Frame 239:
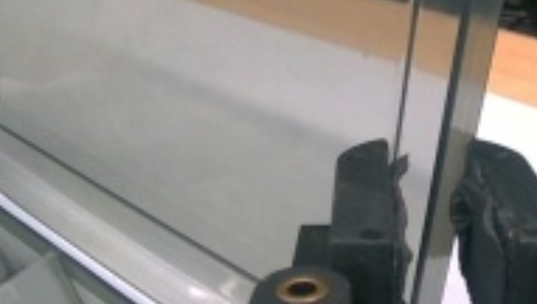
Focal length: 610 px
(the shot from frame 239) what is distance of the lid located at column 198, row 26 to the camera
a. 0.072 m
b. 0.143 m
b. 0.143 m
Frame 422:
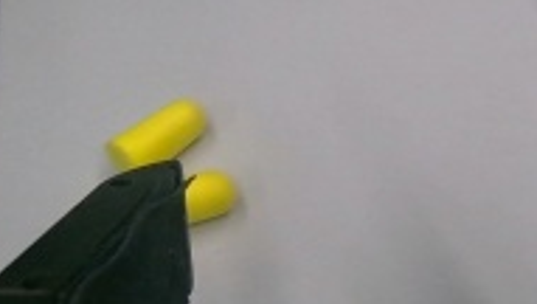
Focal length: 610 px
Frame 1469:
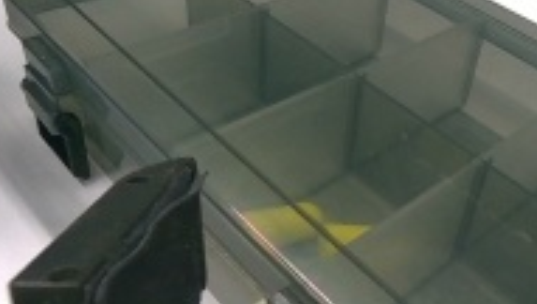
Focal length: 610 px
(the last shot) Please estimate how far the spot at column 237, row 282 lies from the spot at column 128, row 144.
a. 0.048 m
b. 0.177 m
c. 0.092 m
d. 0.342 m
a. 0.048 m
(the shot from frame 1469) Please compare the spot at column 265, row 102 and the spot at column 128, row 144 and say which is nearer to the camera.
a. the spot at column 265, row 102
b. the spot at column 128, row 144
b. the spot at column 128, row 144
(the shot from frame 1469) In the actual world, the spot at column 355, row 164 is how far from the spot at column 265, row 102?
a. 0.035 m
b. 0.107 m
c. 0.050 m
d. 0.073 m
c. 0.050 m
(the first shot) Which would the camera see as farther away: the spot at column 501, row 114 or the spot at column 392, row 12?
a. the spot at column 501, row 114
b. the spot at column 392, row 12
a. the spot at column 501, row 114
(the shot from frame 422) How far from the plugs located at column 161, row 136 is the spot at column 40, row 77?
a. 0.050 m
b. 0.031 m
a. 0.050 m
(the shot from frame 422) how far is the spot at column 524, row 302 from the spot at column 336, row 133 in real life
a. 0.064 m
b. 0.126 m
a. 0.064 m
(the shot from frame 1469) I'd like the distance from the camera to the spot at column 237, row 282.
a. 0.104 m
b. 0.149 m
b. 0.149 m
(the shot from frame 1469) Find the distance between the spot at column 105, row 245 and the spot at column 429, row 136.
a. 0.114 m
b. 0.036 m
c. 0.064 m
a. 0.114 m
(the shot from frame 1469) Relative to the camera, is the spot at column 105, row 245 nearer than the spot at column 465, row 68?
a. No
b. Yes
b. Yes
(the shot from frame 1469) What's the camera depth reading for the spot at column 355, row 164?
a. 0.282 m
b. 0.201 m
b. 0.201 m
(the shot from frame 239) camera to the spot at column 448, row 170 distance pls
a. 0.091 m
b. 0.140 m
a. 0.091 m
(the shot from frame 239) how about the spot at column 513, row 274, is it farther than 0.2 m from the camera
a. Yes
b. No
b. No
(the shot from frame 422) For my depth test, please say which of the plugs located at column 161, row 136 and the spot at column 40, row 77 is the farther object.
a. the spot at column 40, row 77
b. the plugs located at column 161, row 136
a. the spot at column 40, row 77
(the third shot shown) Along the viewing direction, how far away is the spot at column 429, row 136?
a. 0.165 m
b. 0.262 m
a. 0.165 m
